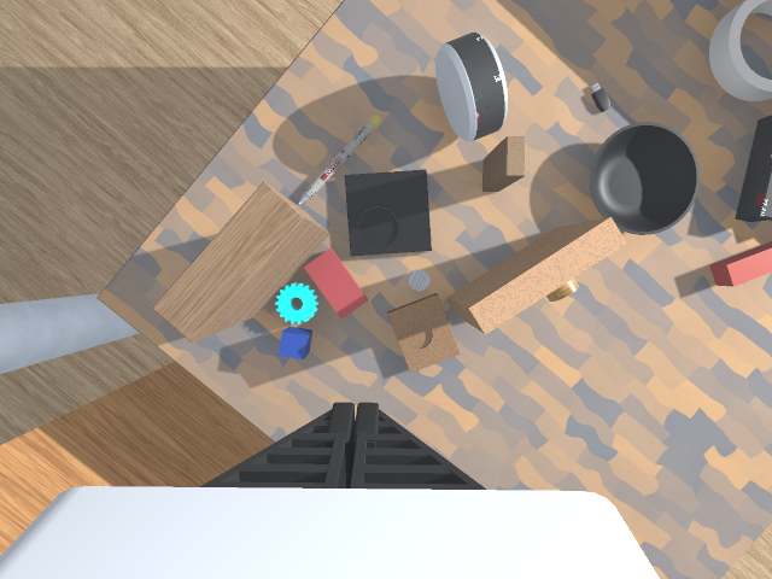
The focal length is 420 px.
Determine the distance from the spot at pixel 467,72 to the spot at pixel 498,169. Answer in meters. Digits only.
0.083
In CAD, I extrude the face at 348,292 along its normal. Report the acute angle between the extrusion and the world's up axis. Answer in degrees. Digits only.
0
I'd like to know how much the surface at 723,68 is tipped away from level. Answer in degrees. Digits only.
90
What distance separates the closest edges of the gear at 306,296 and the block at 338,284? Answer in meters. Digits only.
0.006
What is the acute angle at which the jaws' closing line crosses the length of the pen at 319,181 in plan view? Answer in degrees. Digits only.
47
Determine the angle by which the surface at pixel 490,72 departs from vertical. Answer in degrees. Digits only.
82
